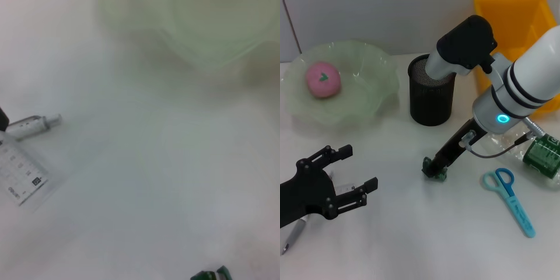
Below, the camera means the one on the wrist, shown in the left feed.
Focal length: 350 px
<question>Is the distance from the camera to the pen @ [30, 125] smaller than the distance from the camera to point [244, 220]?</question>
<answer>No</answer>
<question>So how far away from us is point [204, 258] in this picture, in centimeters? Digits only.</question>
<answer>22.1</answer>
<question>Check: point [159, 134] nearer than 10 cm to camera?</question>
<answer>No</answer>
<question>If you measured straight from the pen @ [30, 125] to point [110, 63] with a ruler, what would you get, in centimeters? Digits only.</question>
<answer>8.4</answer>
